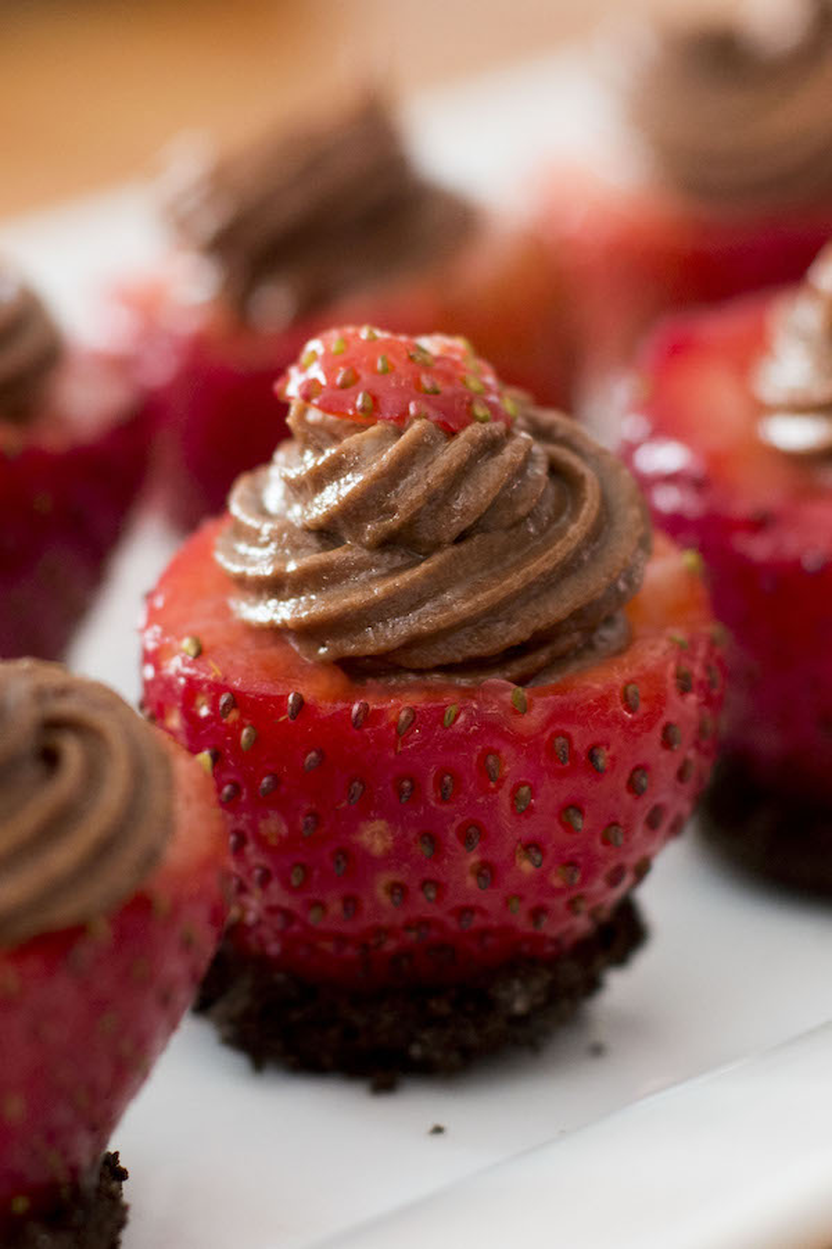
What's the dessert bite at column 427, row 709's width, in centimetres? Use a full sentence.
The dessert bite at column 427, row 709 is approximately 3.9 cm in width.
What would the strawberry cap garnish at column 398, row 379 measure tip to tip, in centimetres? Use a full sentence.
The object referred to as the strawberry cap garnish at column 398, row 379 is roughly 1.5 cm long.
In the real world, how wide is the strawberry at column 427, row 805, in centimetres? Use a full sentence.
Width-wise, the strawberry at column 427, row 805 comes in at 3.2 cm.
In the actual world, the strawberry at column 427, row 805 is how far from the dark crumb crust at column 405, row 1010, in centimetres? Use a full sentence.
A straight line from the strawberry at column 427, row 805 to the dark crumb crust at column 405, row 1010 would be 2.0 cm long.
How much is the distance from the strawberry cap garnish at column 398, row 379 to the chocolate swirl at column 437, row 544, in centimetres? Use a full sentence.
The real-world distance between the strawberry cap garnish at column 398, row 379 and the chocolate swirl at column 437, row 544 is approximately 1.2 cm.
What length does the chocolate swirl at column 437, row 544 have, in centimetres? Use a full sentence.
At full length, the chocolate swirl at column 437, row 544 measures close to 2.8 cm.
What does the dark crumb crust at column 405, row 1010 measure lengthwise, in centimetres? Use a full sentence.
End to end, the dark crumb crust at column 405, row 1010 spans about 3.0 cm.
